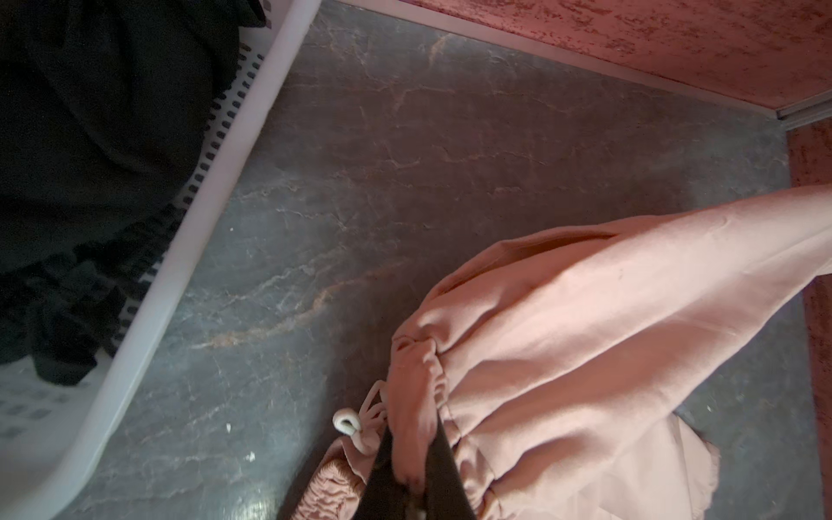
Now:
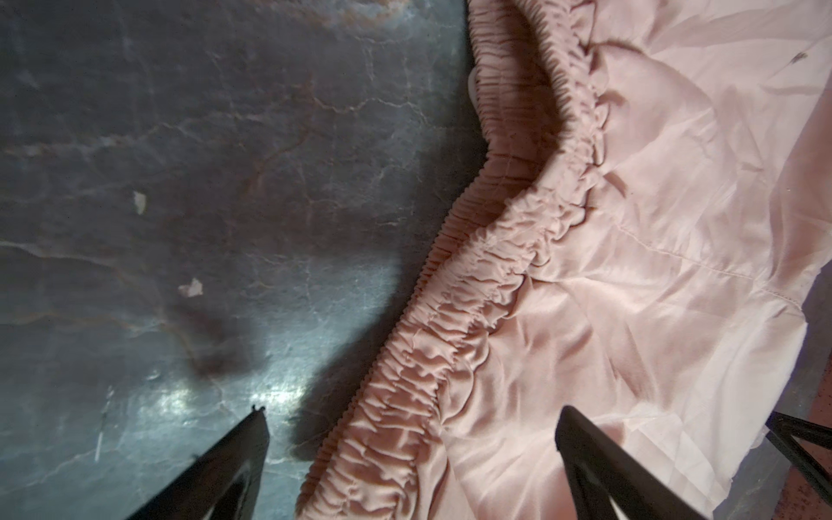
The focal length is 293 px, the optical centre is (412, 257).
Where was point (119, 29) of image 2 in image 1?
[217, 368]
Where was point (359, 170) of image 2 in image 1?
[314, 380]
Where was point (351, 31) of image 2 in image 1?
[299, 326]
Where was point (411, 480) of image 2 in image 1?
out of view
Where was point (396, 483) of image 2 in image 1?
out of view
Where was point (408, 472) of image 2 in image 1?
out of view
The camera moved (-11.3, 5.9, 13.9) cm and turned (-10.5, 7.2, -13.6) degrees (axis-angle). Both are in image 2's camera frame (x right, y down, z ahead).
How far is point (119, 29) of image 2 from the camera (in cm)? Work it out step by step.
Match in image 1: (217, 368)
Lens distortion: small, but non-square pixels can throw off triangulation
Depth ≈ 8.3 cm
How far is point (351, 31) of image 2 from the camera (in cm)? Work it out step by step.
Match in image 1: (299, 326)
Lens distortion: small, but non-square pixels can throw off triangulation
Depth ≈ 10.8 cm
